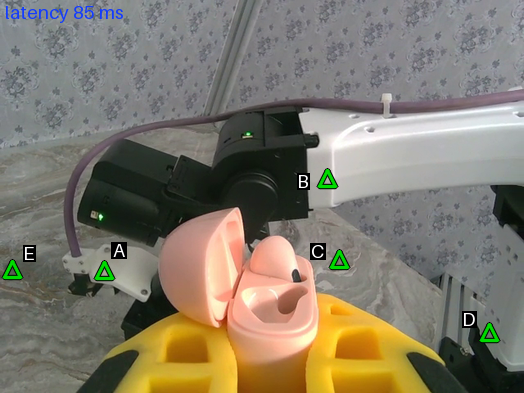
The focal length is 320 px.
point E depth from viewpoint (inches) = 14
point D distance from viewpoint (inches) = 15
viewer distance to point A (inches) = 11
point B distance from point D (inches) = 13
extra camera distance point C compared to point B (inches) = 16
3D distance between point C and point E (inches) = 20
